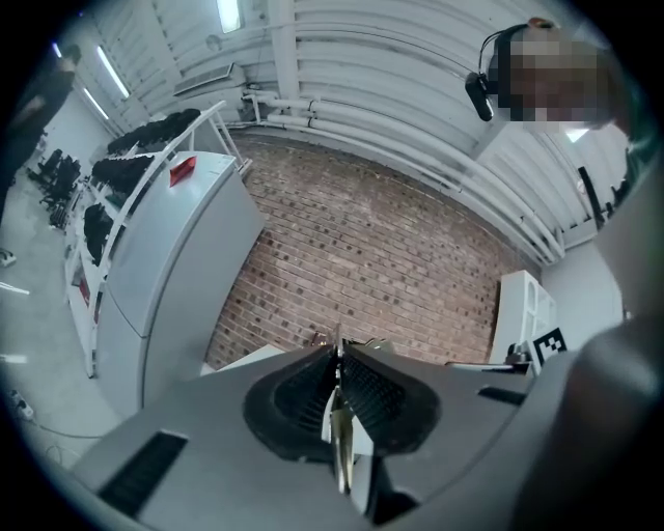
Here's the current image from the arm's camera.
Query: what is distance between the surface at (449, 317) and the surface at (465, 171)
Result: Approx. 129.0 cm
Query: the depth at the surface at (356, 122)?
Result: Approx. 111.0 cm
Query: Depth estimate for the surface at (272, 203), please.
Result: Approx. 116.8 cm
